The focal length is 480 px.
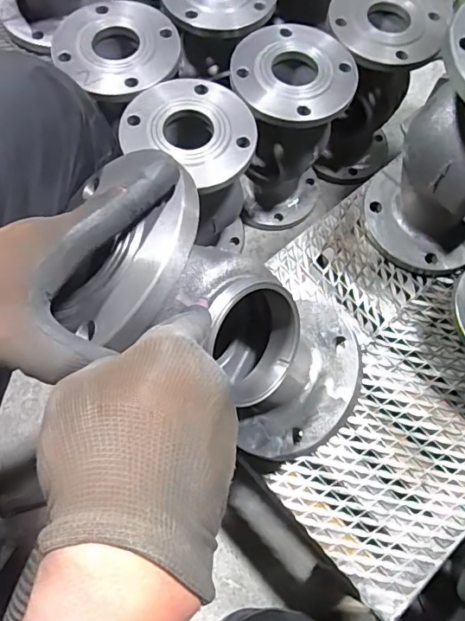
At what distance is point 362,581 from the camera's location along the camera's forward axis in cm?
51.0

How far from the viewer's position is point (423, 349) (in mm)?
619

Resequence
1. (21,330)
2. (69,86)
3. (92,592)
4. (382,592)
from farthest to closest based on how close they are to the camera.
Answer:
(382,592), (69,86), (21,330), (92,592)

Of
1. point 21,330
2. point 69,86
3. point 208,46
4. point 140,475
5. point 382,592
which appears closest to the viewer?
point 140,475

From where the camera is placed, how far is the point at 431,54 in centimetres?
69.6

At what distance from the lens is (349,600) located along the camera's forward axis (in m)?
0.678

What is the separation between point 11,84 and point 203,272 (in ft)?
0.592

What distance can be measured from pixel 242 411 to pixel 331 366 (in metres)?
0.109

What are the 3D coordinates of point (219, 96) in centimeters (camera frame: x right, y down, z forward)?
(-1.8, -28.5, 64.6)

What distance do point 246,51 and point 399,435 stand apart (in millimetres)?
561

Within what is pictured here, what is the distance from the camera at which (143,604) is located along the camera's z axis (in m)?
0.170

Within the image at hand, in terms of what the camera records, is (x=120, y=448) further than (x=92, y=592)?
Yes

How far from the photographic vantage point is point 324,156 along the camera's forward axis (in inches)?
37.72

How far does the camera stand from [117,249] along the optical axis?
0.315 metres

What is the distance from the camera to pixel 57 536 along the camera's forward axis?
17.1 cm

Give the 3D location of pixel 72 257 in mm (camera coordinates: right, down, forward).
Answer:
(-91, -30, 273)

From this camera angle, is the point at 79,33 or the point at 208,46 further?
the point at 208,46

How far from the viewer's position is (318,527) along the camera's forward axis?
1.741 ft

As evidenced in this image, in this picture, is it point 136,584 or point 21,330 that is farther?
point 21,330

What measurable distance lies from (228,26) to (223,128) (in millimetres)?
188

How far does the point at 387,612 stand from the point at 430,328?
33.6cm

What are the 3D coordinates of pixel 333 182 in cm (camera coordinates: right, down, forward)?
(19.4, -24.7, 93.0)

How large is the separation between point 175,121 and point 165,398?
0.525 m
